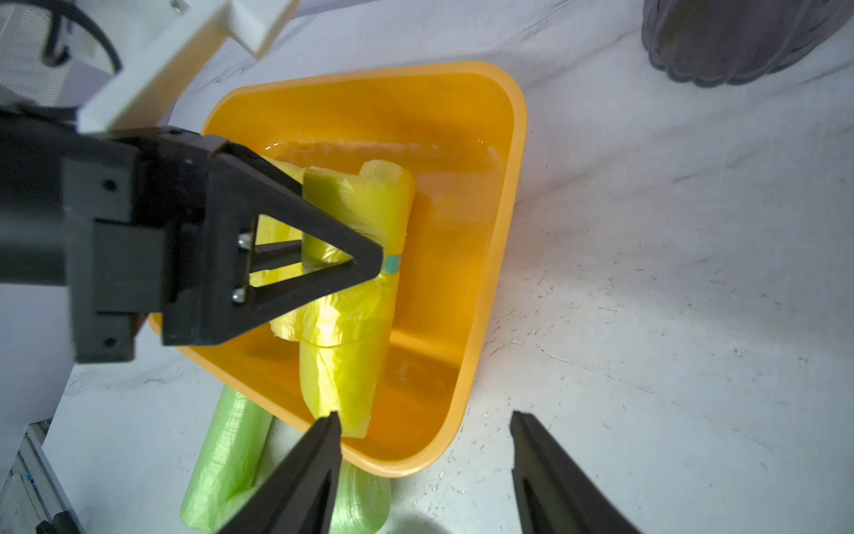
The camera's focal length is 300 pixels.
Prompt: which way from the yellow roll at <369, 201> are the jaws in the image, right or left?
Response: right

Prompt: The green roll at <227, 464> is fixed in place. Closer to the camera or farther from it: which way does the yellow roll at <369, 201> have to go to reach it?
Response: farther

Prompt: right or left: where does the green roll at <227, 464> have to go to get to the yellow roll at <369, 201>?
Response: right

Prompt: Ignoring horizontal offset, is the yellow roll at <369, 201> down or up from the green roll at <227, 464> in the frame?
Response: up

